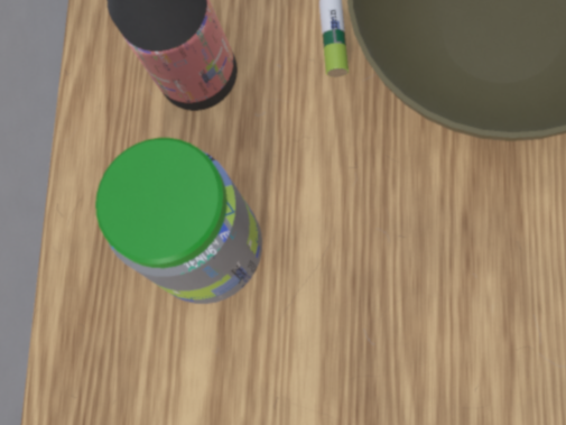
Query: Verify: the battery at pixel (333, 36) has smaller depth from the camera than the bottle at pixel (167, 18). Yes or no?
Result: no
Query: How far away does the spot at (146, 14) sit from the point where this was shot, in cm? Answer in a sentence.
Result: In this image, the depth of the spot at (146, 14) is roughly 47.7 cm.
Query: Which is the closer of the two, the spot at (19, 206) or the bowl at pixel (516, 12)? Answer in a sentence.
Result: In this photo, of the spot at (19, 206) and the bowl at pixel (516, 12), the one closer to the camera is the bowl at pixel (516, 12).
Query: Give an estimate of the distance between the bowl at pixel (516, 12) and the bottle at pixel (167, 18). [cm] Answer in a sentence.
Result: The real-world distance between the bowl at pixel (516, 12) and the bottle at pixel (167, 18) is approximately 22.5 cm.
Query: Give me the depth of the jar at pixel (178, 220). [cm] Answer in a sentence.
Result: The jar at pixel (178, 220) has a depth from the camera of 45.5 cm.
Query: Estimate how far from the lens the spot at (519, 21) is. [cm] Answer in a sentence.
Result: Looking through the camera, the spot at (519, 21) is about 57.4 cm away.
Query: How far does the spot at (359, 179) lie from the point of view of this shot, in cm? Answer in a sentence.
Result: The distance from the camera to the spot at (359, 179) is 56.7 cm.
Query: Find the real distance, not the image one, between the jar at pixel (178, 220) and the battery at pixel (333, 36). [cm] Answer in a sentence.
Result: The straight-line distance between the jar at pixel (178, 220) and the battery at pixel (333, 36) is 18.5 cm.
